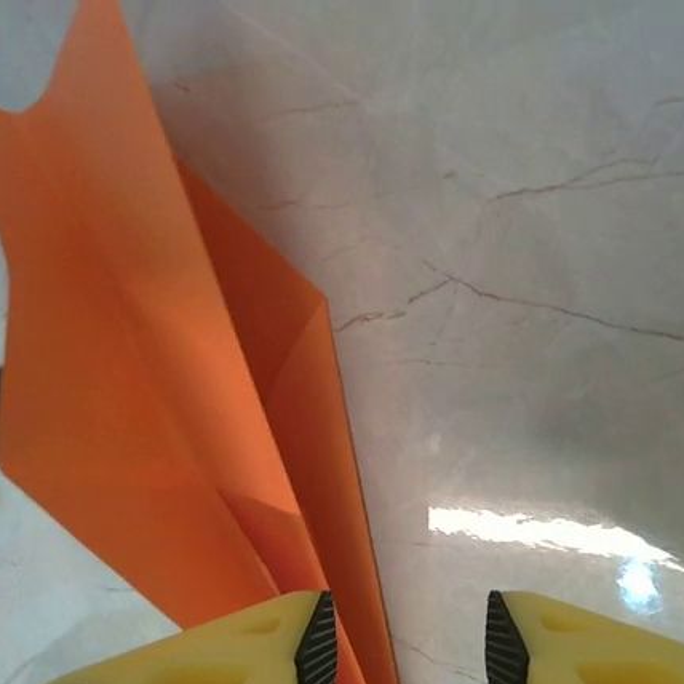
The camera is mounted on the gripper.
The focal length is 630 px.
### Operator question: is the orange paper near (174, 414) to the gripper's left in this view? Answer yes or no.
yes

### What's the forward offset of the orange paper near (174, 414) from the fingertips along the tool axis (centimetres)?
5.5

